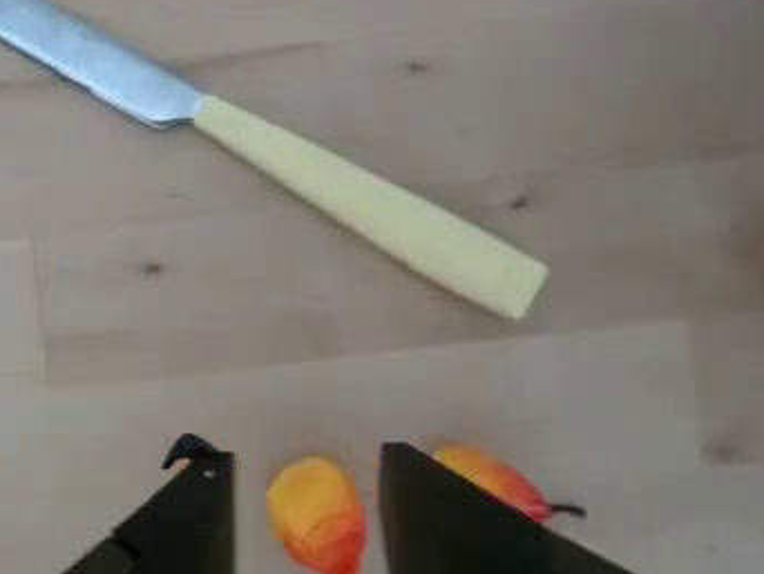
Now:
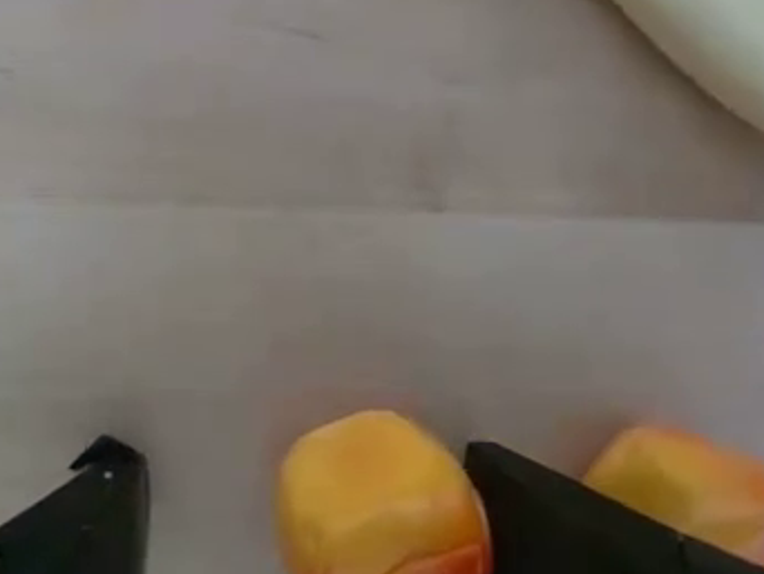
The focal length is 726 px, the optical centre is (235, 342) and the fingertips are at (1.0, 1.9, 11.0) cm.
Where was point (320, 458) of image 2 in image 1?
[281, 480]
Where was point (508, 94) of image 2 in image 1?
[349, 301]
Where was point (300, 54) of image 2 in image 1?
[252, 299]
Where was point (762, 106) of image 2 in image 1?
[458, 291]
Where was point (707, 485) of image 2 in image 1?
[464, 467]
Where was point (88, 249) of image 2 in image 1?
[168, 396]
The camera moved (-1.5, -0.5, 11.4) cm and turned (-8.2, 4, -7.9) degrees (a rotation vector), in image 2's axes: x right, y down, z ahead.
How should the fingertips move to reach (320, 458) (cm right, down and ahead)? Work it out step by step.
In image 1: (281, 480)
Lens distortion: small
Corrected for the turn = (281, 480) rotated by (8.2, -4, 7.9) degrees = (218, 376)
Disparity in x = 218 − 320 = -102 px
Pixels from centre = 218 − 235 = -17 px
Depth = (focal length × move right − pixels from centre × move ahead) / disparity = (726 × (-1.5) − (-17) × 11.4) / (-102) = (-1089 − (-193.8)) / (-102) = -895.2 / (-102) = 8.8 cm
Right of the camera = (x − centre x) × depth / focal length = (320 − 235) × 8.8 / 726 = 1.0 cm
Down from the camera = (y − centre y) × depth / focal length = (458 − 342) × 8.8 / 726 = 1.4 cm
Offset = (right, down, depth) − fingertips = (1.0, 1.4, 8.8) − (1.0, 1.9, 11.0) = (0.0, -0.5, -2.2) cm
Between the fingers? maybe
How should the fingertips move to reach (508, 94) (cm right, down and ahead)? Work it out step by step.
In image 1: (349, 301)
Lens distortion: small
Corrected for the turn = (349, 301) rotated by (8.2, -4, 7.9) degrees = (311, 209)
Disparity in x = 311 − 508 = -197 px
Pixels from centre = 311 − 235 = 76 px
Depth = (focal length × move right − pixels from centre × move ahead) / disparity = (726 × (-1.5) − 76 × 11.4) / (-197) = (-1089 − 866.4) / (-197) = -1955.4 / (-197) = 9.9 cm
Right of the camera = (x − centre x) × depth / focal length = (508 − 235) × 9.9 / 726 = 3.7 cm
Down from the camera = (y − centre y) × depth / focal length = (94 − 342) × 9.9 / 726 = -3.4 cm
Offset = (right, down, depth) − fingertips = (3.7, -3.4, 9.9) − (1.0, 1.9, 11.0) = (2.7, -5.3, -1.1) cm
Between the fingers? no
